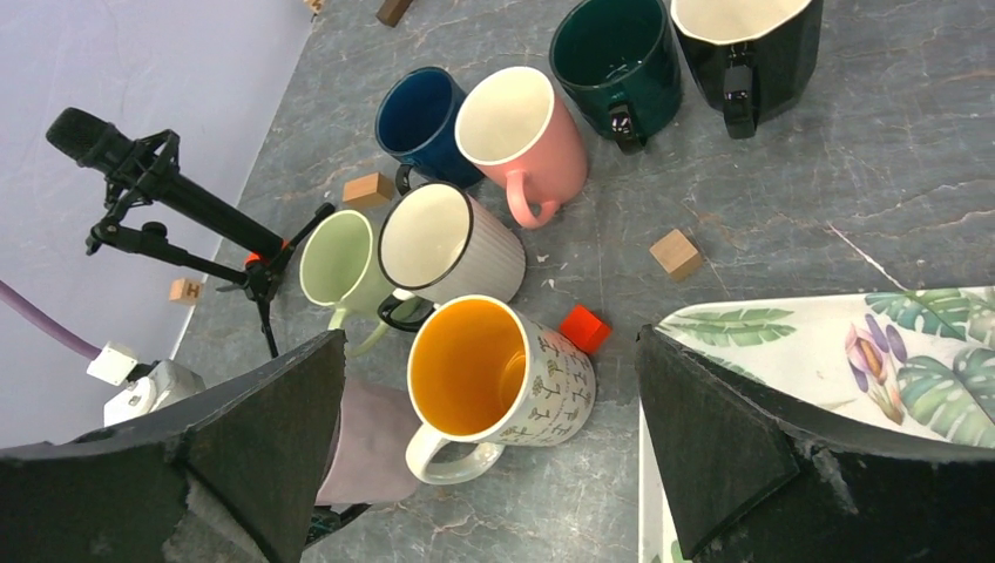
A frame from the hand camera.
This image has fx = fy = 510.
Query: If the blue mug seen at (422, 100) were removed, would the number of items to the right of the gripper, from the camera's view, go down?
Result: No
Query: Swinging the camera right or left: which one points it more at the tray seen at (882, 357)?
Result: Right
